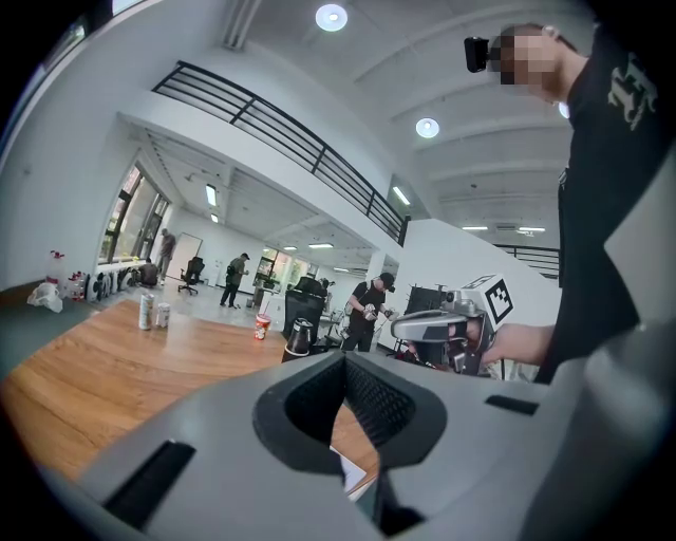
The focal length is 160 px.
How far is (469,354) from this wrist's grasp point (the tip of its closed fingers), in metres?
0.210

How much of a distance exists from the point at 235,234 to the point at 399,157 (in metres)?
6.515

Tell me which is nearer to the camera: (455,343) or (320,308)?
(455,343)

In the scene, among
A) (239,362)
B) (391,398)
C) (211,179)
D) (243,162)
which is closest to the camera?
(391,398)

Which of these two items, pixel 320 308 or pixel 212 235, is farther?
pixel 212 235

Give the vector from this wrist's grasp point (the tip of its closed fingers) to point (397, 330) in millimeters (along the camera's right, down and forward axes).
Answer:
(70, 27, 100)

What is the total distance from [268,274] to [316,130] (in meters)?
5.015

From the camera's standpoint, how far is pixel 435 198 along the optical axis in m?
5.612

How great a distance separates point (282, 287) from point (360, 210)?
14.161 feet

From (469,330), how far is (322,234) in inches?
175.15

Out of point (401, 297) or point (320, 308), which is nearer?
point (320, 308)

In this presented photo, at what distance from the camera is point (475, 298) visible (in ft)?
0.645

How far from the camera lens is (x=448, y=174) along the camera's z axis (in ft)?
14.801

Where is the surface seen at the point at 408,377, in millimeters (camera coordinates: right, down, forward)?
(31, 50, 65)

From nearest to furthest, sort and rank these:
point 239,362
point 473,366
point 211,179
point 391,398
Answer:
point 391,398 → point 473,366 → point 239,362 → point 211,179

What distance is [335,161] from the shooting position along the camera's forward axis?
278.3 centimetres

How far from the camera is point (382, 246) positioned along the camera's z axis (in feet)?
12.249

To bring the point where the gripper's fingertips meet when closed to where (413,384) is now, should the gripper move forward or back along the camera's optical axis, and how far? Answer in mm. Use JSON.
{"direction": "back", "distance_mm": 51}

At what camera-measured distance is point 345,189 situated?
3.032 m

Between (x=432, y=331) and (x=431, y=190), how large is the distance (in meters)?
6.947

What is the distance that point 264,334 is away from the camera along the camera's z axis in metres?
0.843

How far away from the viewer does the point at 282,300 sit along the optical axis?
4.199m

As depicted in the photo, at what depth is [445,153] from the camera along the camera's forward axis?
382.0 cm

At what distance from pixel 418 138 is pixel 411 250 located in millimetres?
3549

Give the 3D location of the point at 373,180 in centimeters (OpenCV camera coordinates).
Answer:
(78.9, -233.1, 363.0)

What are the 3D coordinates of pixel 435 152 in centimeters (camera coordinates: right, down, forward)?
(299.3, -385.2, 394.7)

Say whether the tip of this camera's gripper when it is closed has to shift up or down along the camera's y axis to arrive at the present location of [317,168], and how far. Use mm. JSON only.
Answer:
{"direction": "up", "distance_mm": 1931}
